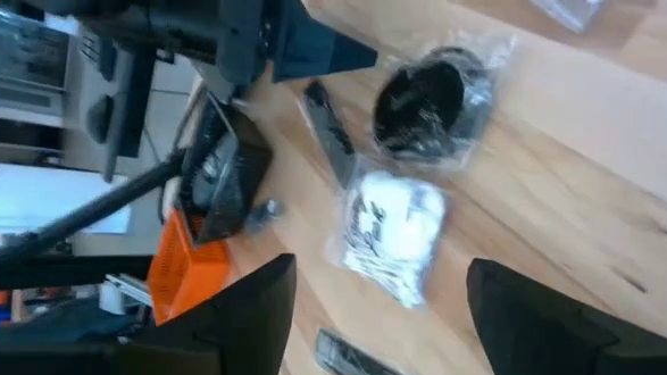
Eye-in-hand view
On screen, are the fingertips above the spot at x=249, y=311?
Yes.
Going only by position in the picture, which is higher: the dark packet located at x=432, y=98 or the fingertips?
The dark packet located at x=432, y=98.
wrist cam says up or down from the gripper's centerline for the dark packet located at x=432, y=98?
Up.
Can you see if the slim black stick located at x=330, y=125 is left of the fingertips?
Yes.
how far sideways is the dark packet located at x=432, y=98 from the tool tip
4.6 cm to the right.
